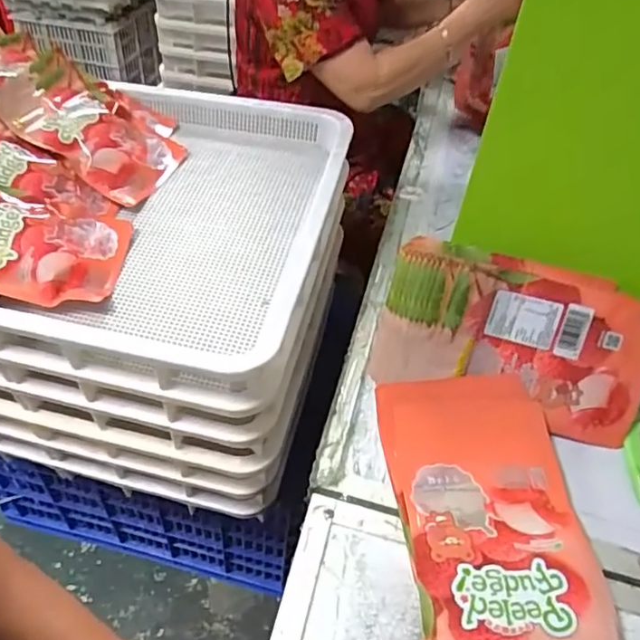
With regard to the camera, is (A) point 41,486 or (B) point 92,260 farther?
(A) point 41,486

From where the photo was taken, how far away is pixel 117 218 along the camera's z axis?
0.723 meters

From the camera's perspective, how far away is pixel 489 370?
662mm

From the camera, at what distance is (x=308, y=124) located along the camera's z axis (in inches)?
33.63

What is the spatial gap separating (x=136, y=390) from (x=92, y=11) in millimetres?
1758

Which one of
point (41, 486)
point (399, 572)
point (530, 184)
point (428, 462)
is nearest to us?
point (399, 572)

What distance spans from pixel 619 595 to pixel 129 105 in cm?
86.2

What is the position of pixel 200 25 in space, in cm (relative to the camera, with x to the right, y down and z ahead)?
(-28.2, -67.4, 133.0)

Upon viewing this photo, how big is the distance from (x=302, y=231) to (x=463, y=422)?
0.284 metres

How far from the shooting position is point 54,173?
2.313 feet

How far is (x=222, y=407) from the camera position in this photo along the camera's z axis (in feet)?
1.893

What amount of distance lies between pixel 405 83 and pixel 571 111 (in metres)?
0.343

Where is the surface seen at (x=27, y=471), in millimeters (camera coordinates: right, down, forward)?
(-545, 281, 994)

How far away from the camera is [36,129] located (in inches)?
28.31

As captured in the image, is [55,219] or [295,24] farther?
[295,24]

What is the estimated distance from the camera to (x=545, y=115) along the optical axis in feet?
2.080

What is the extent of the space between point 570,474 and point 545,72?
0.405 meters

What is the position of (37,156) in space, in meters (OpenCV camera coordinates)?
(-0.365, -0.210, 0.708)

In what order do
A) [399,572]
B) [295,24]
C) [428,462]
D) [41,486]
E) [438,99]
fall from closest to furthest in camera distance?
[399,572]
[428,462]
[295,24]
[41,486]
[438,99]

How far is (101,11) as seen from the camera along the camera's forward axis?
1.824m

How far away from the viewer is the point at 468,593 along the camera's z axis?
0.508 metres

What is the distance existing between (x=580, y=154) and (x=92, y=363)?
1.886ft

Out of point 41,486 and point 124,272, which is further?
point 41,486
